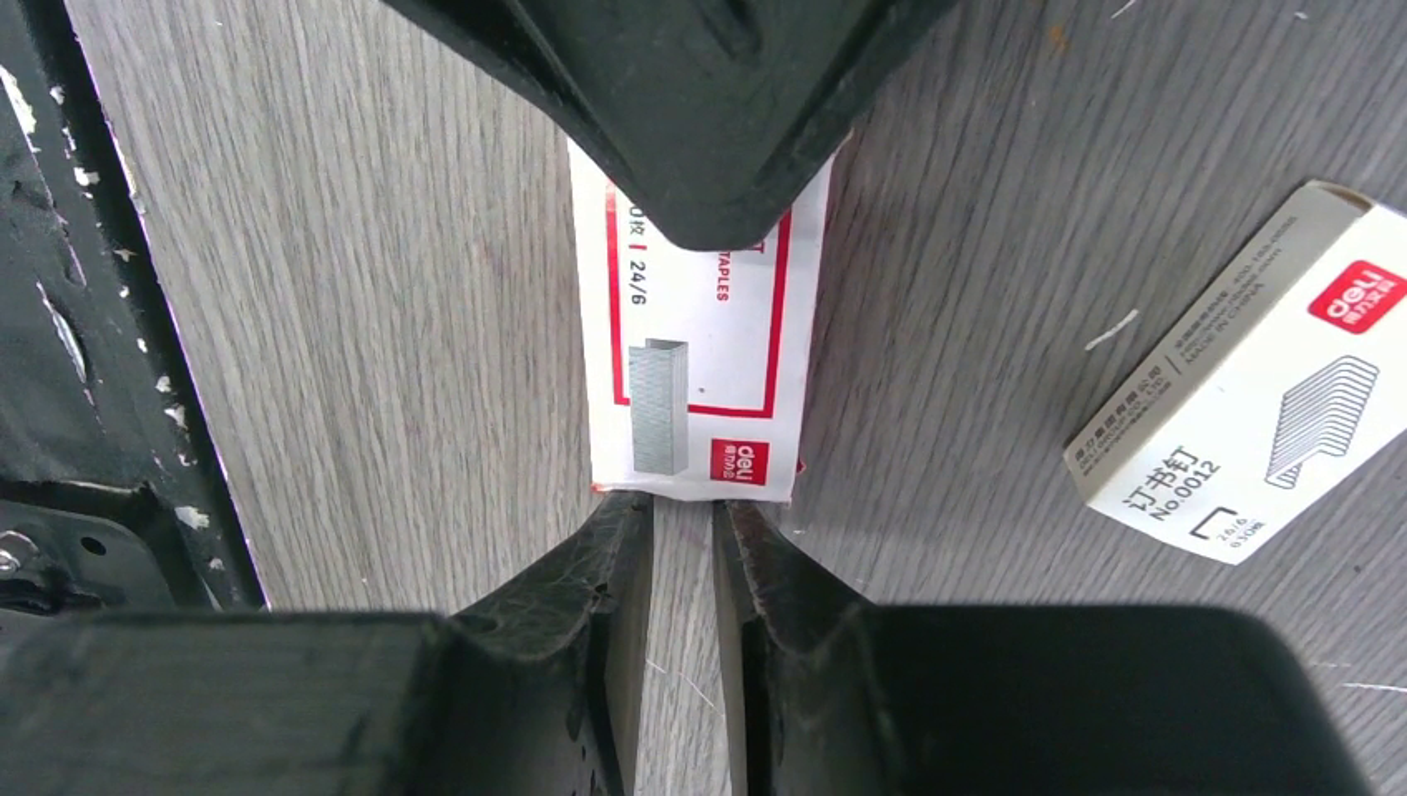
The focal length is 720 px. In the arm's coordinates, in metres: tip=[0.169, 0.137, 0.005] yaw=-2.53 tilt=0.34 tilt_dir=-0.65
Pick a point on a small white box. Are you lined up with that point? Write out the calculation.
Small white box: at (1258, 405)
Going straight down, the gripper lands at: (681, 489)
Offset right in the image ≈ 0.089 m
Offset up in the image ≈ 0.039 m
Image right, in the arm's axes = (cos(yaw), sin(yaw)) = (cos(-2.53), sin(-2.53)) = (-0.819, -0.574)
Image up, in the arm's axes = (-sin(yaw), cos(yaw)) = (0.574, -0.819)
Move = offset right · image right + offset up · image up = 0.089 · (-0.819, -0.574) + 0.039 · (0.574, -0.819) = (-0.051, -0.083) m
New position = tip + move = (0.169, 0.137) + (-0.051, -0.083) = (0.118, 0.054) m
Distance to move = √((-0.051)² + (-0.083)²) = 0.097 m
Lined up (within 0.02 m)? 0.097 ≥ 0.02, so no
